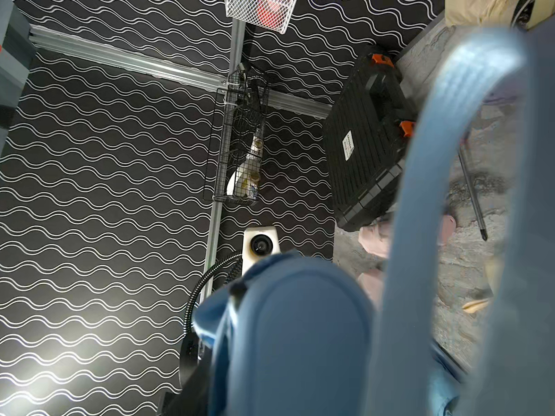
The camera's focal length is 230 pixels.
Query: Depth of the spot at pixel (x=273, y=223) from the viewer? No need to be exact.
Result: approx. 31 inches
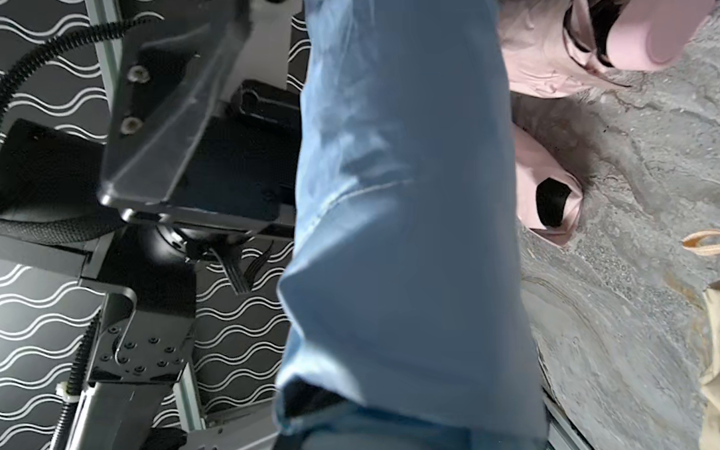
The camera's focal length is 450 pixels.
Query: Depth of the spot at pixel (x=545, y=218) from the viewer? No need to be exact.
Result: approx. 14 inches
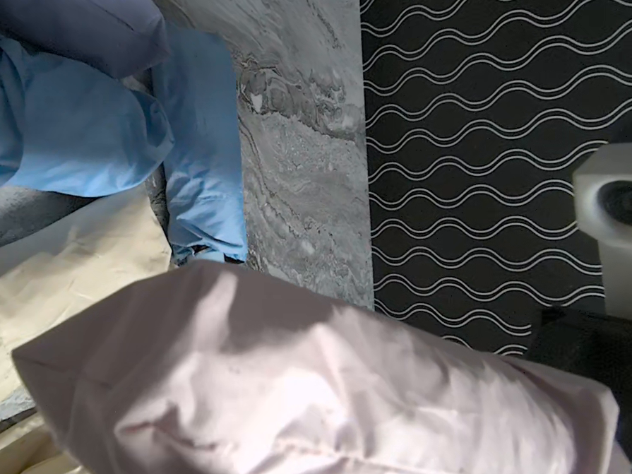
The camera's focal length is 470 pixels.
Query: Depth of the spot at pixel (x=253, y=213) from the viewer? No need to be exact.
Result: approx. 19 inches
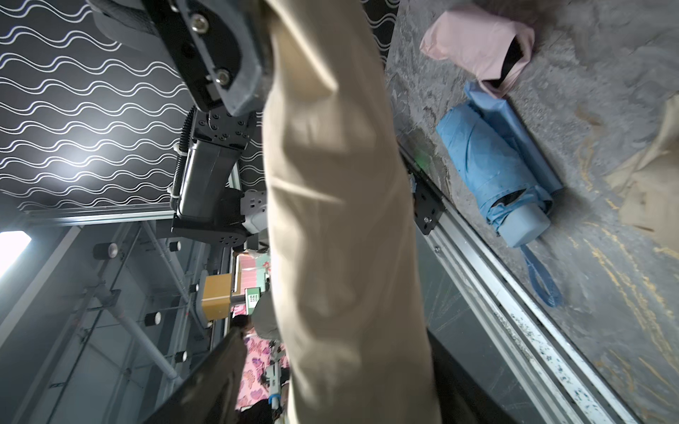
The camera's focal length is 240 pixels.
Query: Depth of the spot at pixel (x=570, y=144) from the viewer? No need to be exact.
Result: approx. 9 inches
